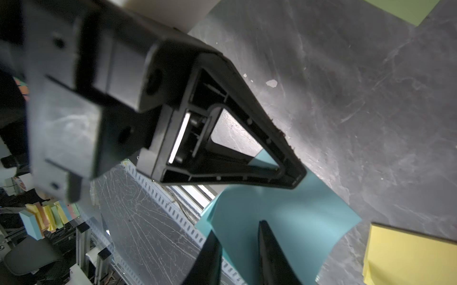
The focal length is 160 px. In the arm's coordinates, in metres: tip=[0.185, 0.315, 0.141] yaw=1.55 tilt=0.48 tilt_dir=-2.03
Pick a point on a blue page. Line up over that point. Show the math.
Blue page: at (308, 216)
Going straight down, the gripper lands at: (236, 230)
Error right in the image: about 0.038 m
Error up in the image: about 0.003 m
Image right, in the arm's axes = (cos(yaw), sin(yaw)) = (cos(1.55), sin(1.55)) = (0.021, 1.000)
Image up, in the arm's axes = (-sin(yaw), cos(yaw)) = (-1.000, 0.021)
Move = error right * image right + error up * image up = 0.038 * (0.021, 1.000) + 0.003 * (-1.000, 0.021) = (-0.002, 0.038) m
Goal = tip + move = (0.185, 0.315) + (-0.002, 0.038) = (0.183, 0.353) m
Distance to move = sqrt((-0.002)^2 + 0.038^2) = 0.038 m
Lined up already (within 0.02 m)? 0.038 >= 0.02, so no
